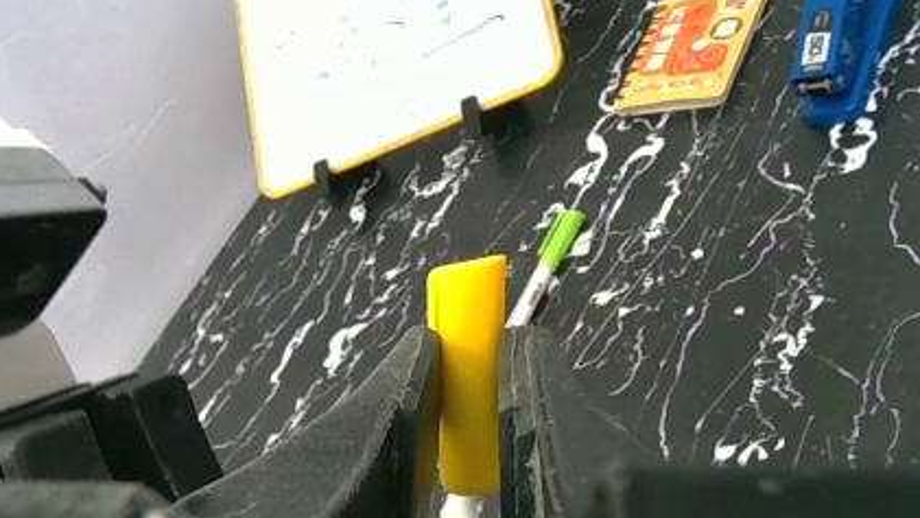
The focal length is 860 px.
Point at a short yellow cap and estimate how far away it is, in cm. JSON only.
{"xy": [468, 372], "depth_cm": 14.4}
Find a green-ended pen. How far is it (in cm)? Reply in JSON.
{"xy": [545, 263], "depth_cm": 49.9}
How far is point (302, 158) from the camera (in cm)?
70.8
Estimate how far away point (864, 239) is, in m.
0.40
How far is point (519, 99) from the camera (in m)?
0.65
